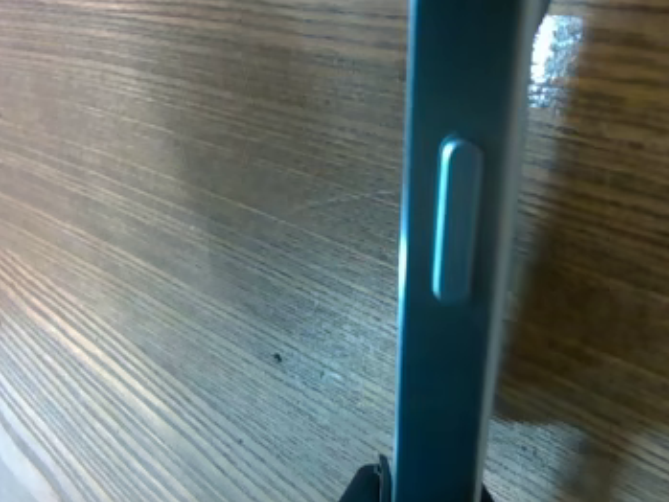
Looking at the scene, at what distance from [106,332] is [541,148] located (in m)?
0.205

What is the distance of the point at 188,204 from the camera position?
204 mm

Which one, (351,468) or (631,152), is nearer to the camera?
(631,152)

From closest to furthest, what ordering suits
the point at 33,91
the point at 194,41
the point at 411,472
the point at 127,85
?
1. the point at 411,472
2. the point at 194,41
3. the point at 127,85
4. the point at 33,91

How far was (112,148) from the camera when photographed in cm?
23.2

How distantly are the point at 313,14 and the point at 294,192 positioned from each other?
45mm

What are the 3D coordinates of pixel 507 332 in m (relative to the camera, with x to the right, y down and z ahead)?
(0.037, 0.017, 0.127)

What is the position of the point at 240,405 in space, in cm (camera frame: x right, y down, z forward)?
(-2.9, 5.0, 20.5)

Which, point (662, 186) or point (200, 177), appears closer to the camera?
point (662, 186)

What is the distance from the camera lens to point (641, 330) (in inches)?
4.21

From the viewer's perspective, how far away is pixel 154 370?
0.242 m

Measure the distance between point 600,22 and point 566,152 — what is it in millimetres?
23

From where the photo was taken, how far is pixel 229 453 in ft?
0.706

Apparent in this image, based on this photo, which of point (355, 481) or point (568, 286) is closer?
point (355, 481)

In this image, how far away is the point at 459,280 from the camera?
0.181 feet

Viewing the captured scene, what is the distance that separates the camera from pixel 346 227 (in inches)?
6.18

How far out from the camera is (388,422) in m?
0.158

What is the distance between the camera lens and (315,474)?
0.602ft

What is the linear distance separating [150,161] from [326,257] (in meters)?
0.085

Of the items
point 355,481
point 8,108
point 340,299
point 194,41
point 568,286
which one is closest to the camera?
point 355,481

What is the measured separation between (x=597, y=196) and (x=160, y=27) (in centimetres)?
14.7

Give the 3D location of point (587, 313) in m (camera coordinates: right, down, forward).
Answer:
(0.049, 0.012, 0.114)

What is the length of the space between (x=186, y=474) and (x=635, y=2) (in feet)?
0.709
